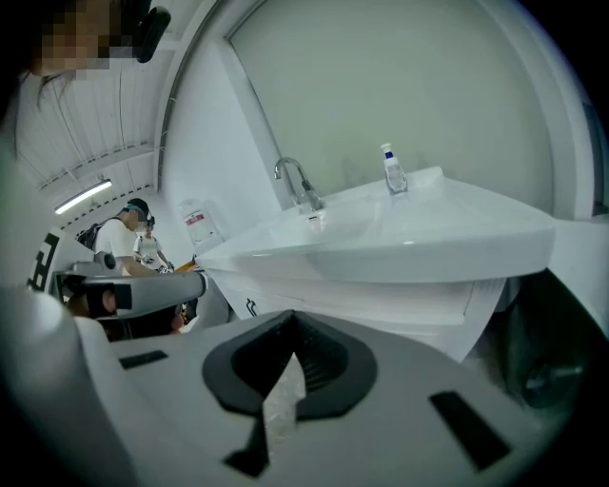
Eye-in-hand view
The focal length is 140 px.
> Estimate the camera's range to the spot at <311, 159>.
Roughly 29.3 inches from the viewpoint.
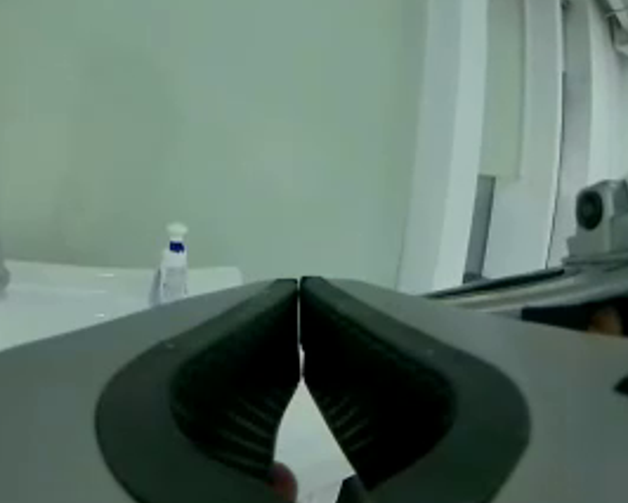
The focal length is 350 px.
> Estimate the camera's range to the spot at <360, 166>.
Roughly 45.9 inches from the viewpoint.
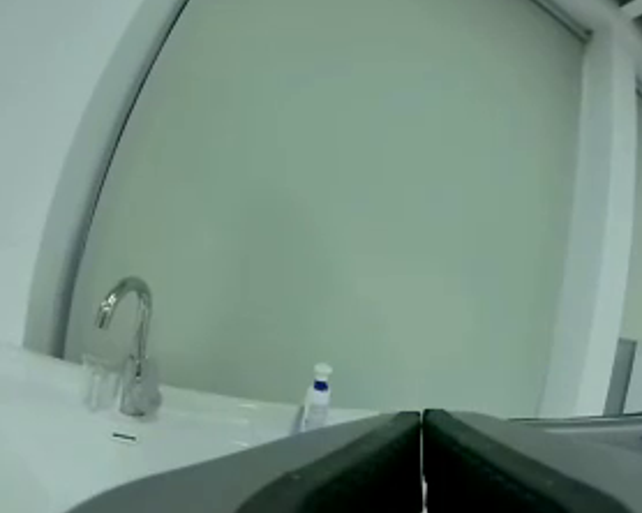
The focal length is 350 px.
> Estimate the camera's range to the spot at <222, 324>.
Roughly 33.9 inches from the viewpoint.
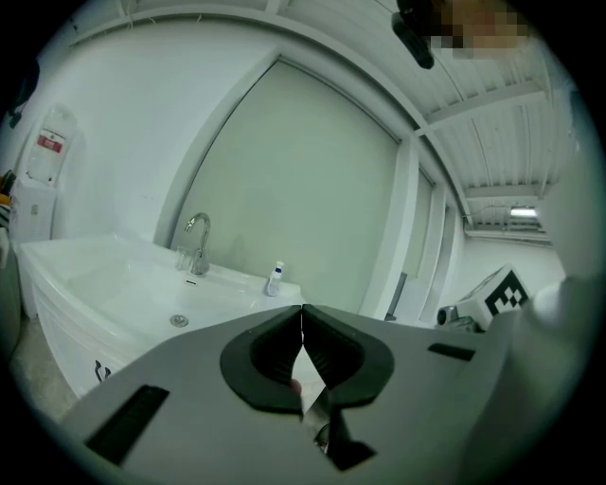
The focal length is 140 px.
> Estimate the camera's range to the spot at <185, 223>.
Roughly 25.5 inches from the viewpoint.
